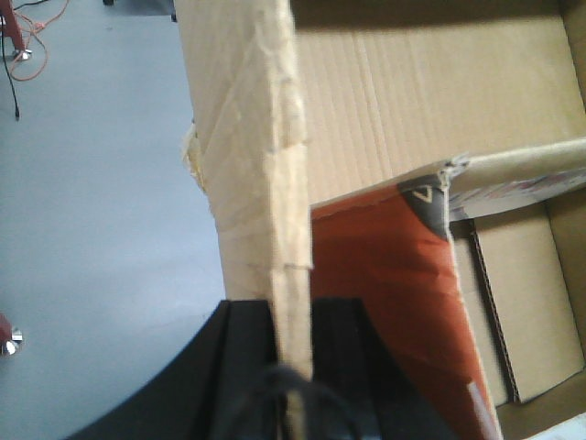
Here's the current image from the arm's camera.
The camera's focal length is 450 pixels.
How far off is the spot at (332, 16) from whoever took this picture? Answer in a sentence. It's roughly 30.3 cm from the lens.
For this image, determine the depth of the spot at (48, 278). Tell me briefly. 119.3 cm or so.
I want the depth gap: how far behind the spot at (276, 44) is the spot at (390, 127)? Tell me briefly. Roughly 21.2 cm farther from the camera.
